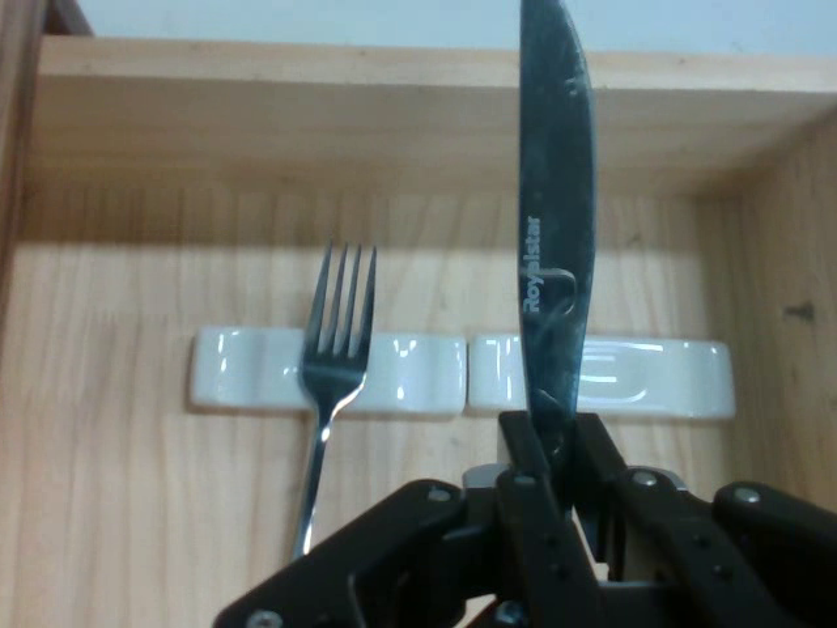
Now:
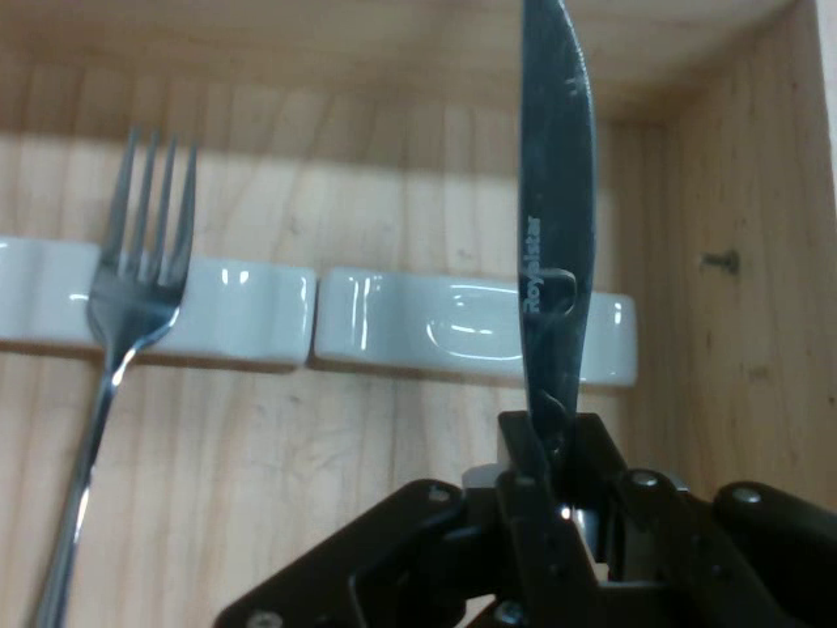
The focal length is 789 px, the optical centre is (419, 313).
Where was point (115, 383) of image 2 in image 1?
[325, 435]
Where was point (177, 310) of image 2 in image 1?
[364, 376]
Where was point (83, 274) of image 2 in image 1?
[292, 352]
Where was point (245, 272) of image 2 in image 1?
[413, 342]
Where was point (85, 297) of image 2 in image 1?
[296, 370]
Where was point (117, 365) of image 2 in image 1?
[324, 421]
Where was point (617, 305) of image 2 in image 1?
[713, 350]
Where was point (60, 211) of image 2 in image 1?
[268, 304]
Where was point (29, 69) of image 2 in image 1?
[235, 197]
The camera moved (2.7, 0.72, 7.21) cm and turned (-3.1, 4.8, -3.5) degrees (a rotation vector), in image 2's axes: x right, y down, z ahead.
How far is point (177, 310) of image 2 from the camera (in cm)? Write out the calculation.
Same point in image 1: (364, 376)
Lens distortion: small
Corrected for the turn = (364, 376) rotated by (3.1, -4.8, 3.5) degrees = (295, 328)
Disparity in x = 295 − 177 = 118 px
Pixels from centre = 295 − 419 = -124 px
Depth = (focal length × move right − pixels from centre × move ahead) ÷ disparity = (789 × 2.7 − (-124) × 7.21) ÷ 118 = (2130.3 − (-894.04)) ÷ 118 = 3024.34 ÷ 118 = 25.6 cm
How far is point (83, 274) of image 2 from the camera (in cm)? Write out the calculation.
Same point in image 1: (292, 352)
Lens distortion: small
Corrected for the turn = (292, 352) rotated by (3.1, -4.8, 3.5) degrees = (222, 300)
Disparity in x = 222 − 83 = 139 px
Pixels from centre = 222 − 419 = -197 px
Depth = (focal length × move right − pixels from centre × move ahead) ÷ disparity = (789 × 2.7 − (-197) × 7.21) ÷ 139 = (2130.3 − (-1420.37)) ÷ 139 = 3550.67 ÷ 139 = 25.5 cm
